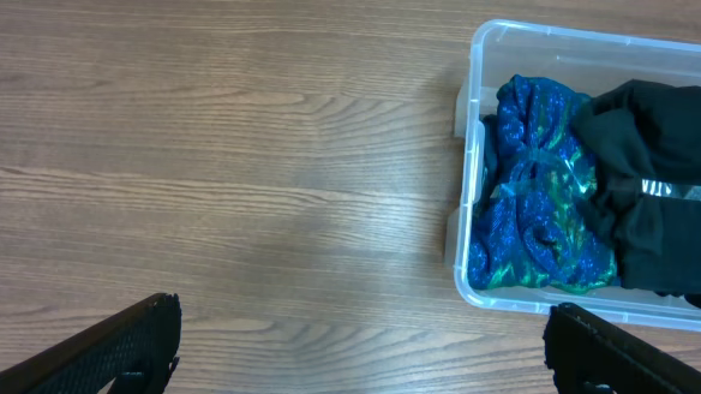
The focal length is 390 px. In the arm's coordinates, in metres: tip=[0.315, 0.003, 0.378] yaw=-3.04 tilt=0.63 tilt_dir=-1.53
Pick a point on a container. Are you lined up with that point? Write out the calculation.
Container: pixel (589, 59)
Spot straight below the gripper: (351, 259)
Gap right in the image ≈ 0.253 m
Gap up in the image ≈ 0.216 m
Image right, in the arm's axes = (cos(yaw), sin(yaw)) = (cos(-3.04), sin(-3.04)) = (-0.995, -0.101)
Image up, in the arm's axes = (-sin(yaw), cos(yaw)) = (0.101, -0.995)
Move = gap right × image right + gap up × image up = 0.253 × (-0.995, -0.101) + 0.216 × (0.101, -0.995) = (-0.230, -0.240) m
Target = tip + move = (0.315, 0.003) + (-0.230, -0.240) = (0.085, -0.237) m
Length of the move = √((-0.230)² + (-0.240)²) = 0.332 m
Lined up (within 0.02 m)? 0.332 ≥ 0.02, so no
